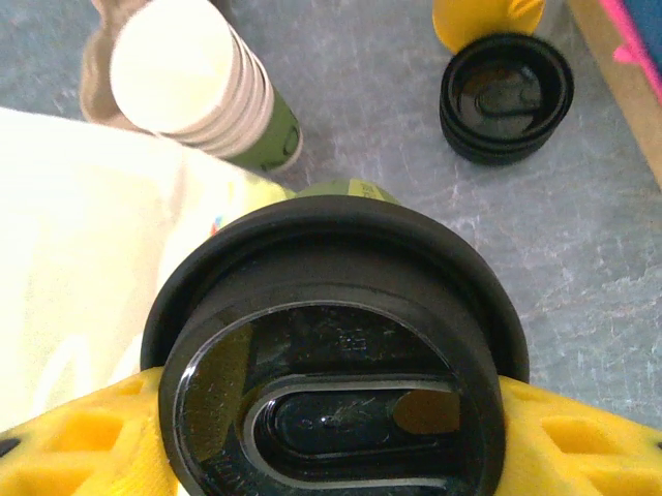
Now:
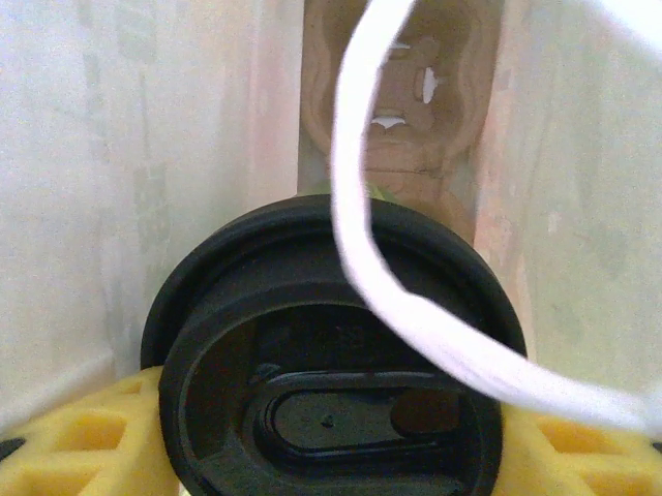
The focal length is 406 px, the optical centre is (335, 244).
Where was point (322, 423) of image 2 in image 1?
moved
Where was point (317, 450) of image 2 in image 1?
moved
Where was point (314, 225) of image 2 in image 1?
moved
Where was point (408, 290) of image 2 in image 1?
moved
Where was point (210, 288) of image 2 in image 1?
on the gripper
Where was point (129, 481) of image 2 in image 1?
on the gripper
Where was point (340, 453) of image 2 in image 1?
moved
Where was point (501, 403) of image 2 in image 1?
on the gripper
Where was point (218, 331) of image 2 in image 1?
on the gripper
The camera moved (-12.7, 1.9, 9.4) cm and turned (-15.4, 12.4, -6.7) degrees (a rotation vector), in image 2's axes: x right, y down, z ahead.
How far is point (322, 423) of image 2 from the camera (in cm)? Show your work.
Same point in image 1: it moved, so can't triangulate
Depth ≈ 8.7 cm
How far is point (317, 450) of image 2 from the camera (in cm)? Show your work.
Same point in image 1: it moved, so can't triangulate
Depth ≈ 8.9 cm
